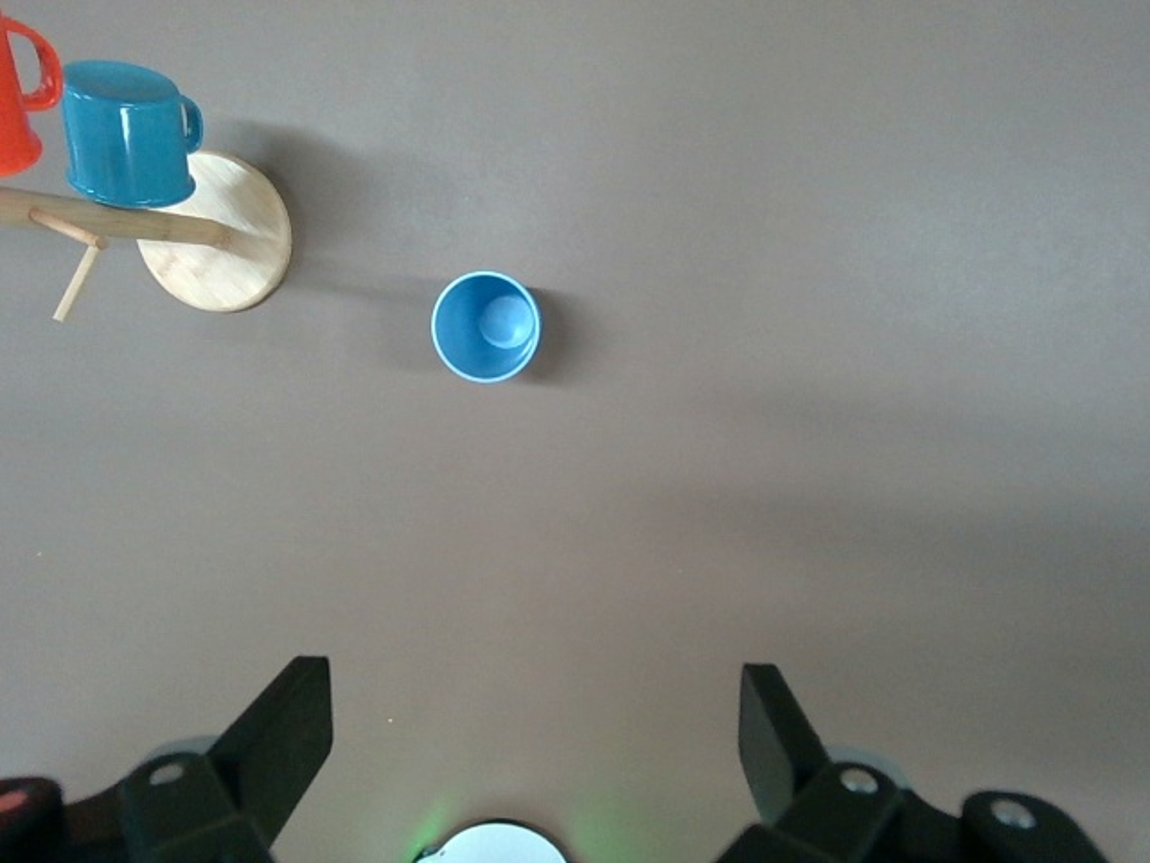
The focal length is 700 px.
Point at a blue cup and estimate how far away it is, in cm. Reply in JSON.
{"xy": [133, 130], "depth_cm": 43.4}
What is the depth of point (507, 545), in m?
0.65
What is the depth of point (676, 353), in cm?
60.2
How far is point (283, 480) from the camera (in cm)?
64.3
